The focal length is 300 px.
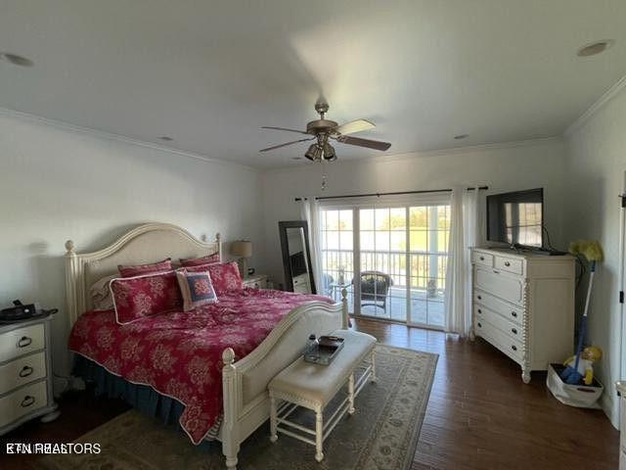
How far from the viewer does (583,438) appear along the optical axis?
2160mm

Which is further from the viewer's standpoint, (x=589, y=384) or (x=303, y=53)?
(x=589, y=384)

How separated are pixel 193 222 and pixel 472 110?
3.55 m

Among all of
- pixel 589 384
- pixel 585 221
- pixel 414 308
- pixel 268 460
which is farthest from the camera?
pixel 414 308

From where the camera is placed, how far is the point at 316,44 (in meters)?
1.61

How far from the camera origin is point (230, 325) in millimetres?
2514

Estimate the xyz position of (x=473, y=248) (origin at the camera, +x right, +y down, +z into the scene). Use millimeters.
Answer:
(2047, 168, 3781)

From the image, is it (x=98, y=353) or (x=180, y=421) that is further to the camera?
(x=98, y=353)

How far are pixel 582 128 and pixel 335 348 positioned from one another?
324 cm

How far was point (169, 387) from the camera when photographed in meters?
2.04

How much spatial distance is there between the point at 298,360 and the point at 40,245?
8.39 ft

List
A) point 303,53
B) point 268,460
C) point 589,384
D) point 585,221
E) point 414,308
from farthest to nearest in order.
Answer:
point 414,308
point 585,221
point 589,384
point 268,460
point 303,53

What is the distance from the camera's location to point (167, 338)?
2236 mm

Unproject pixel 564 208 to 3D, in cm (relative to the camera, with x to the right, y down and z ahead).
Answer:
(298, -32, 352)

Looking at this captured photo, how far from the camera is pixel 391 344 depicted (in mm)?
3811

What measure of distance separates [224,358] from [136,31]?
1.84 metres

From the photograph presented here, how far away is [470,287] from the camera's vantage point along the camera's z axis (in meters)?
3.97

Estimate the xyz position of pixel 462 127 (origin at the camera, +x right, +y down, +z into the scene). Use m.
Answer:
(1.56, -1.12, 3.10)

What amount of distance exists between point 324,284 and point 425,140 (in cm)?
273

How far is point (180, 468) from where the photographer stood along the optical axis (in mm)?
1937

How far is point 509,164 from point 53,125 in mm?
5017

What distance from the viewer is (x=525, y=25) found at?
1471 mm

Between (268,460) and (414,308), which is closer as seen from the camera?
(268,460)
